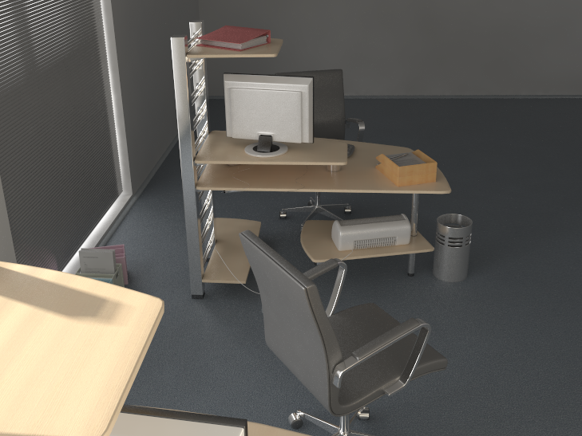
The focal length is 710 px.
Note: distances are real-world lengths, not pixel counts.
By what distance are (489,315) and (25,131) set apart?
279 cm

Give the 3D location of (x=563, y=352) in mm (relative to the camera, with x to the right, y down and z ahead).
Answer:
(1395, 692, 3752)

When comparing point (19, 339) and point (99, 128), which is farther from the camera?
point (99, 128)

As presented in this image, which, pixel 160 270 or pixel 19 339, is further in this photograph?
pixel 160 270

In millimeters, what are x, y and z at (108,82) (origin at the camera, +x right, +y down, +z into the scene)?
(-1358, -1013, 5192)

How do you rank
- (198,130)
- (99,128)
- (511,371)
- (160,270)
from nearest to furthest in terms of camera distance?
(511,371) < (198,130) < (160,270) < (99,128)

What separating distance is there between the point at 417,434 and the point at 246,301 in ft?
4.56

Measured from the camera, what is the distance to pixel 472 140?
6835 millimetres

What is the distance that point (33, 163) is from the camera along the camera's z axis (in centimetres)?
393

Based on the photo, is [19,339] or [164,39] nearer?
[19,339]

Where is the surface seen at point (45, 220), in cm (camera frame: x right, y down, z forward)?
(-146, 1, 412)

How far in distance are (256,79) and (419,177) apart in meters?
1.04

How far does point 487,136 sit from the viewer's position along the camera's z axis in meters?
6.94

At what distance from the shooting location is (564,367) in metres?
3.64

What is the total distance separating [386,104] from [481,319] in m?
4.42

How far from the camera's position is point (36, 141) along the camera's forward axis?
396 cm

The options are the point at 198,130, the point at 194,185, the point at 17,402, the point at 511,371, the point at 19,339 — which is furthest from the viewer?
the point at 198,130

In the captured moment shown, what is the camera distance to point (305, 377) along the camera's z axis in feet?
8.80

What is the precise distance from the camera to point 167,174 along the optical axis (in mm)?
6159

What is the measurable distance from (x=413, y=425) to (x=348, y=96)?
18.3ft

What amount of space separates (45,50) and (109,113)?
1195 mm

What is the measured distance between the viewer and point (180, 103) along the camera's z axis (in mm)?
3740

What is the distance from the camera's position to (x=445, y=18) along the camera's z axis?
7868 mm
